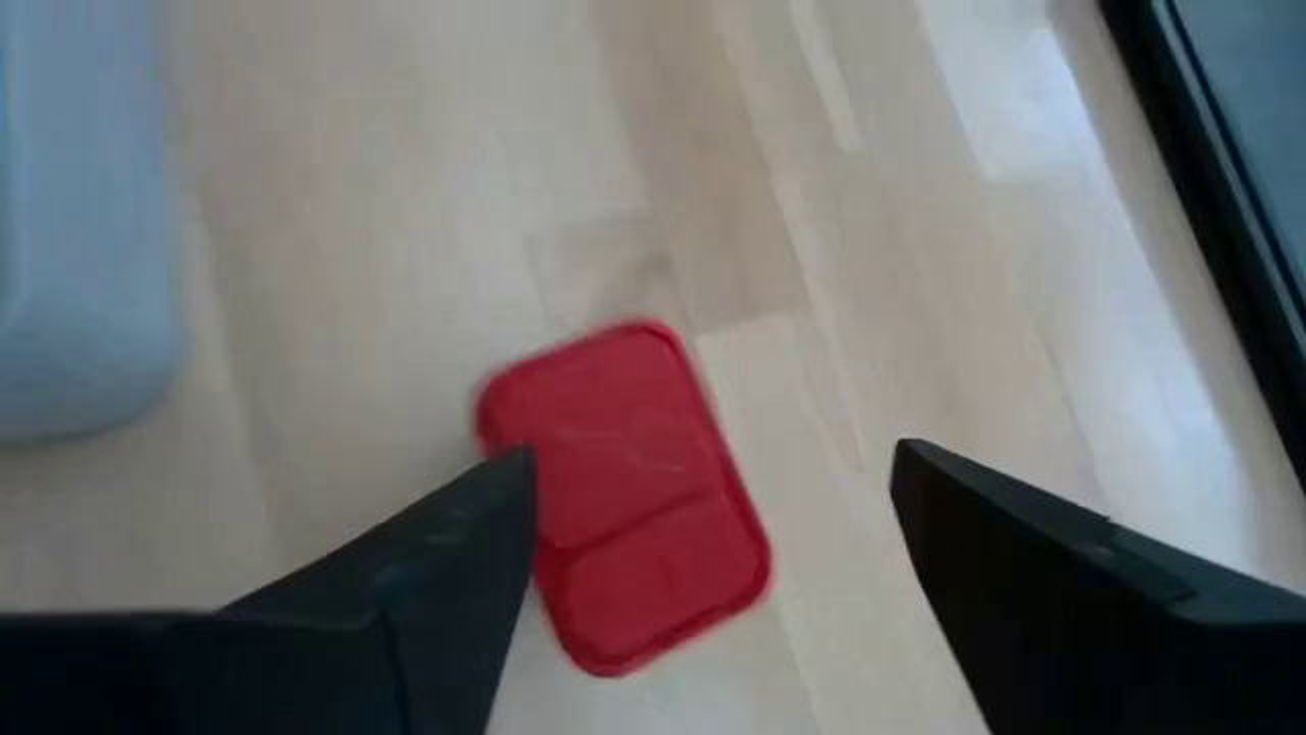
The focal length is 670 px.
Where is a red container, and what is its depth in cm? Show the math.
Location: (649, 544)
Endpoints: (559, 347), (685, 640)
Size in the image = √((685 − 559)² + (640 − 347)²) = 319 px
Real size ≈ 6.5 cm
Depth = focal length × real size ÷ size in the image = 670 × 6.5 ÷ 319 = 13.7 cm
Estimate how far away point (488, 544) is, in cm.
8.3
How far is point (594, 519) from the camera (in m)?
0.13
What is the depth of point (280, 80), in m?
0.22
